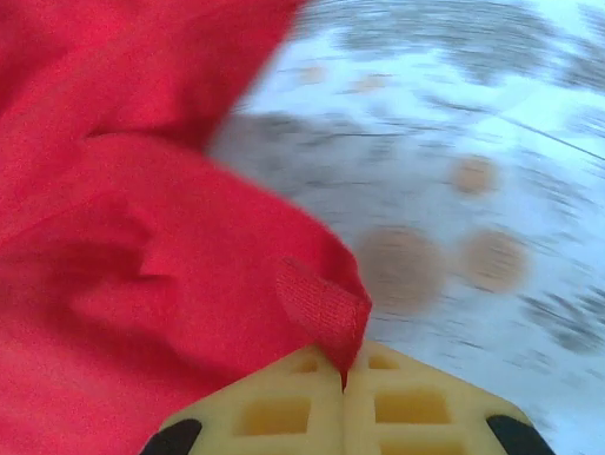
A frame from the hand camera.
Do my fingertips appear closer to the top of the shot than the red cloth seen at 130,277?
Nope.
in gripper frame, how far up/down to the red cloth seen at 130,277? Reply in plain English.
Go 0.044 meters down.
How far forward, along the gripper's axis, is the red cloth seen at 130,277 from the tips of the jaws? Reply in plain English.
About 0.091 meters along the axis.
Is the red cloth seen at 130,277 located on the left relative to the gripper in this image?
yep
